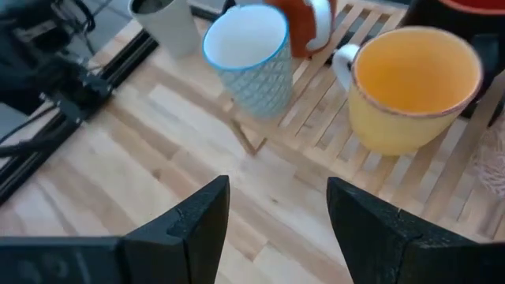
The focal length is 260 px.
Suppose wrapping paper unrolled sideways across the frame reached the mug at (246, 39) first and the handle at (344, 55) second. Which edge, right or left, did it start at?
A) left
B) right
A)
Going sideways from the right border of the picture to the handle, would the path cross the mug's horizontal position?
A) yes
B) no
B)
